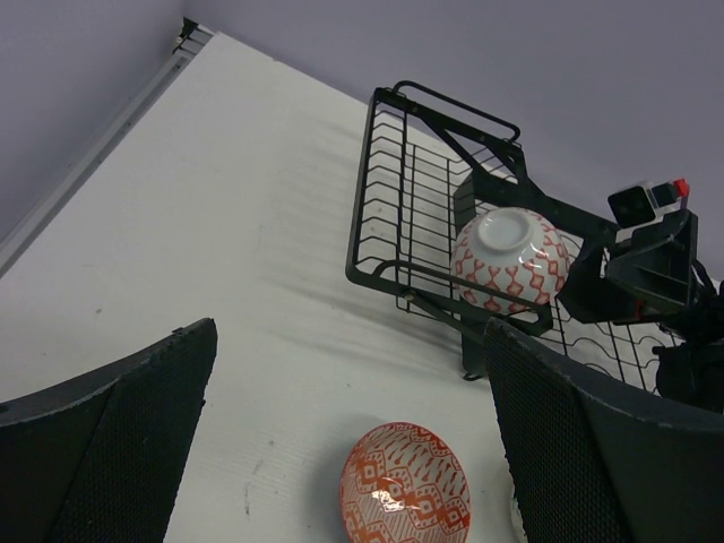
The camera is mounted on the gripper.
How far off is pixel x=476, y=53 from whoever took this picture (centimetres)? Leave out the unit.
62.4
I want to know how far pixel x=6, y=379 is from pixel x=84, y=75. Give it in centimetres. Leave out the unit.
32.9
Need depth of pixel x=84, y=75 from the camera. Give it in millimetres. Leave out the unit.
475
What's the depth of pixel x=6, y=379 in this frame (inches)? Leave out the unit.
13.4
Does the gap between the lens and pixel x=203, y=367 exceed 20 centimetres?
Nope.
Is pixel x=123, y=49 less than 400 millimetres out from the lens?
Nope.
